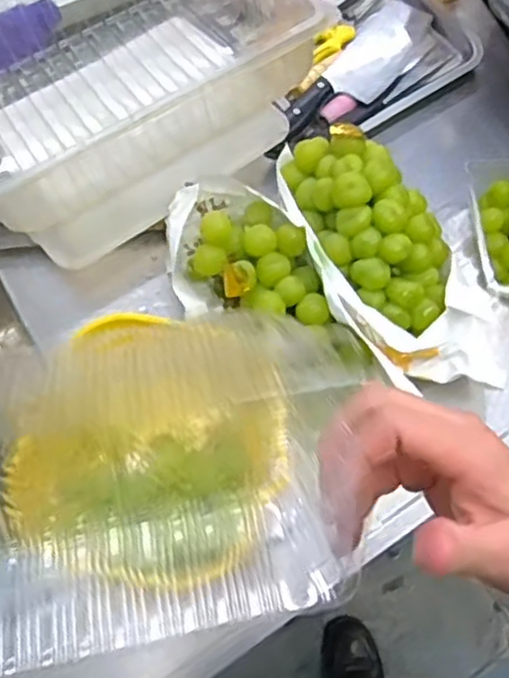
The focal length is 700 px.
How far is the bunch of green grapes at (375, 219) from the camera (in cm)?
63.7
